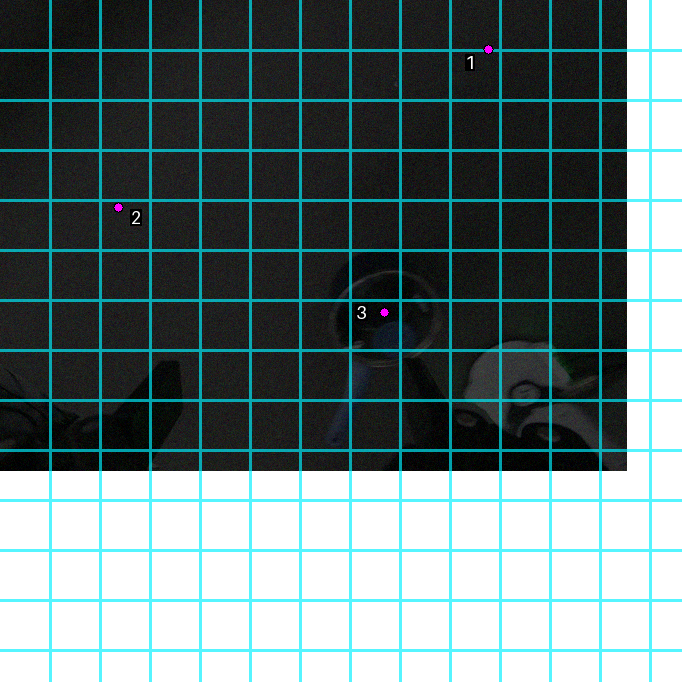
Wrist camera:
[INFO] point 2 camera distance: 56.9 centimetres.
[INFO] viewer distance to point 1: 52.2 centimetres.
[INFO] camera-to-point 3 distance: 59.7 centimetres.
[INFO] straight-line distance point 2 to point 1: 58.0 centimetres.
